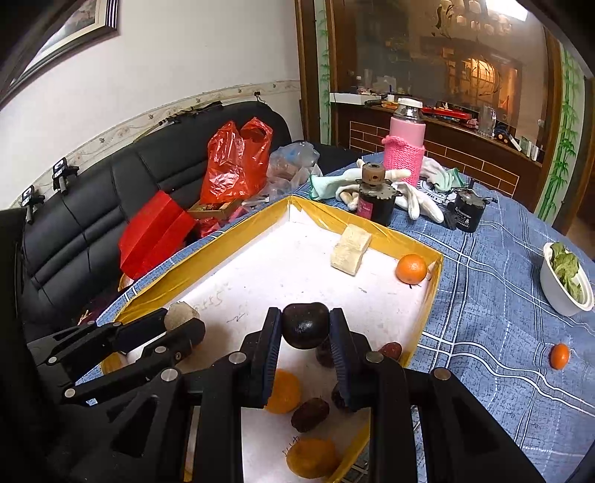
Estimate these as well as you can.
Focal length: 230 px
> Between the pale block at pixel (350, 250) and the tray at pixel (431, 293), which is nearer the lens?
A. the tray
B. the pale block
A. the tray
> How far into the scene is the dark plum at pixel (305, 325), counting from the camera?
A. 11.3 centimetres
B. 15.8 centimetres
A. 11.3 centimetres
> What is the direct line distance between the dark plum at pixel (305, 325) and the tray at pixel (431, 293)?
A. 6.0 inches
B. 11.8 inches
A. 6.0 inches
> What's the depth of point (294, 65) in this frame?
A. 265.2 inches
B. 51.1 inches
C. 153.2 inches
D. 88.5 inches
B. 51.1 inches
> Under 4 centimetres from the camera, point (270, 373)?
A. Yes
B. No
B. No
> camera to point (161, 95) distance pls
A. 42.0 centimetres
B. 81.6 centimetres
B. 81.6 centimetres
